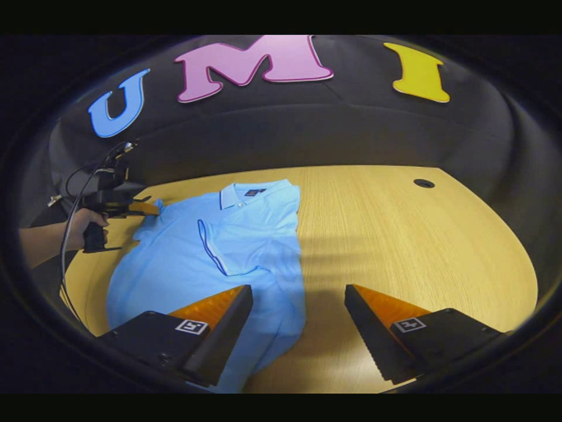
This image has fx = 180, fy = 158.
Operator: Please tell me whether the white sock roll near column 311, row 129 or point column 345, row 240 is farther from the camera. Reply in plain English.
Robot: I don't see the white sock roll anywhere in the frame.
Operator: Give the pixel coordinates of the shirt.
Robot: column 248, row 234
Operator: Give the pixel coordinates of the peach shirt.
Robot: I can't spot any peach shirt.
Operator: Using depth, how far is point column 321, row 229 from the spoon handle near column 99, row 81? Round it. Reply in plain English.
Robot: No spoon handle in view, so I can't say.
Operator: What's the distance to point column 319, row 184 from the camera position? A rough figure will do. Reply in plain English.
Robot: From the lens, point column 319, row 184 is about 404 millimetres away.
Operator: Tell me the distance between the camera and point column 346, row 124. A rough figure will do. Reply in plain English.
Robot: Point column 346, row 124 is at a depth of 376 millimetres.
